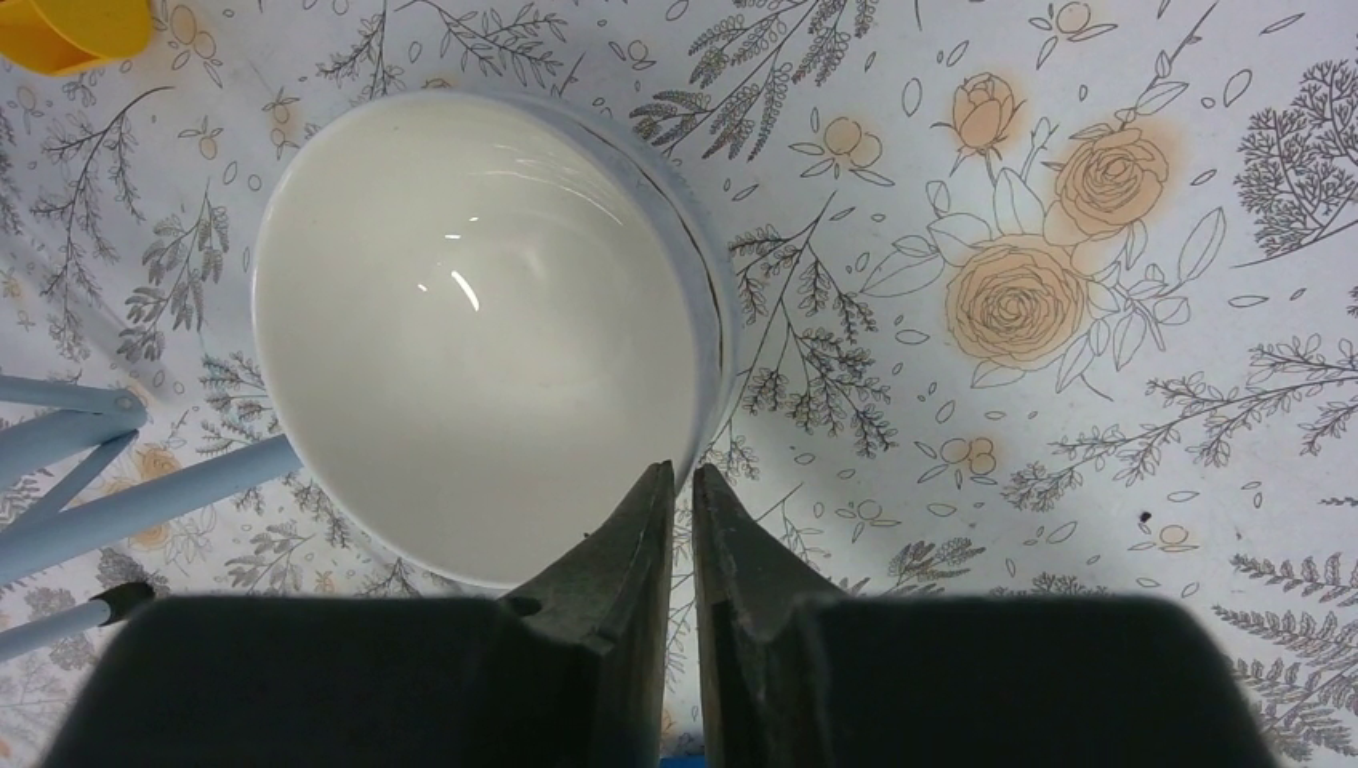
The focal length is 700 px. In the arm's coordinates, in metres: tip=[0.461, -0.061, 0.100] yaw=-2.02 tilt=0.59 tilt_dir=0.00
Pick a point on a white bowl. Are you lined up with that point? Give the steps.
White bowl: pixel (481, 320)
Going straight down, the gripper lands at: (762, 352)
Offset right in the picture ≈ -0.075 m
Offset up in the picture ≈ 0.018 m
Picture right, in the arm's axes = (cos(yaw), sin(yaw)) = (cos(-2.02), sin(-2.02)) = (-0.434, -0.901)
Picture up, in the arm's axes = (-sin(yaw), cos(yaw)) = (0.901, -0.434)
Move = offset right × picture right + offset up × picture up = -0.075 × (-0.434, -0.901) + 0.018 × (0.901, -0.434) = (0.049, 0.060) m
Target = tip + move = (0.461, -0.061) + (0.049, 0.060) = (0.510, -0.001) m
Distance to move = √(0.049² + 0.060²) = 0.077 m
Lined up (within 0.02 m)? 0.077 ≥ 0.02, so no
